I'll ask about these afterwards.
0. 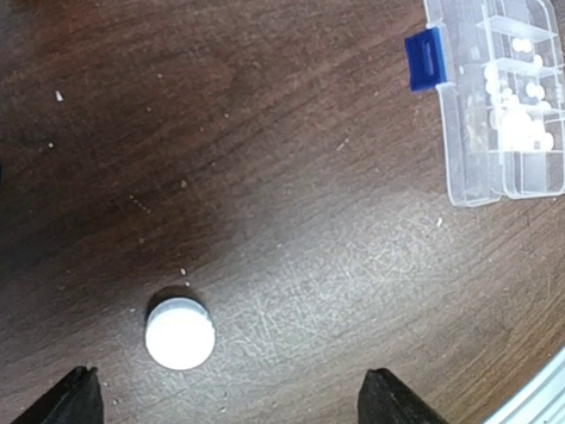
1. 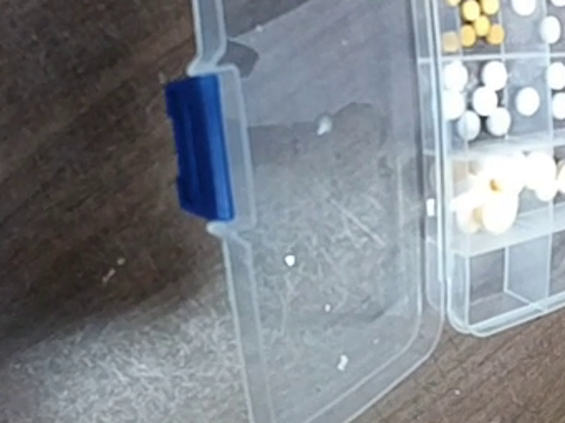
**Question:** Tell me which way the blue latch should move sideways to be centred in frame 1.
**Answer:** right

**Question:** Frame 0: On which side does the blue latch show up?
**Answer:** right

